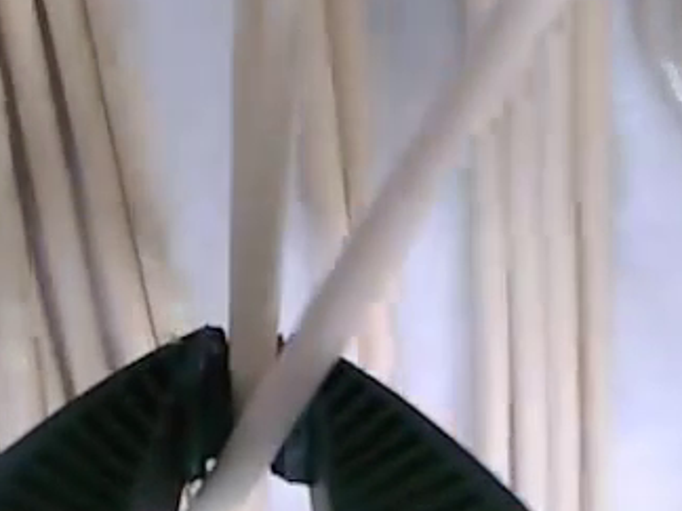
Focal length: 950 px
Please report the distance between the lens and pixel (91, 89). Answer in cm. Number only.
14.8
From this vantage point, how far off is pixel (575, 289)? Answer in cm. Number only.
18.4
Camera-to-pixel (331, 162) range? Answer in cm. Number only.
16.5
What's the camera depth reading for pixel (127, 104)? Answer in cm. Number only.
15.0
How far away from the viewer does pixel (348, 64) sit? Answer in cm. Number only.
16.2
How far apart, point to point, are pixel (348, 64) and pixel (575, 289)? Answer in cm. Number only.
6.1
